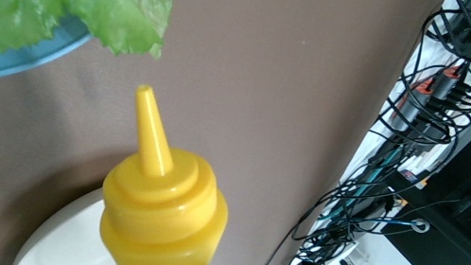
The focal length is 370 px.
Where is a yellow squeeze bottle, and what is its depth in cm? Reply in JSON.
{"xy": [165, 216], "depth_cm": 11.0}
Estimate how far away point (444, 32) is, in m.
0.531
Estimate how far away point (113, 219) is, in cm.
11.6
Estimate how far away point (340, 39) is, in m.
0.388
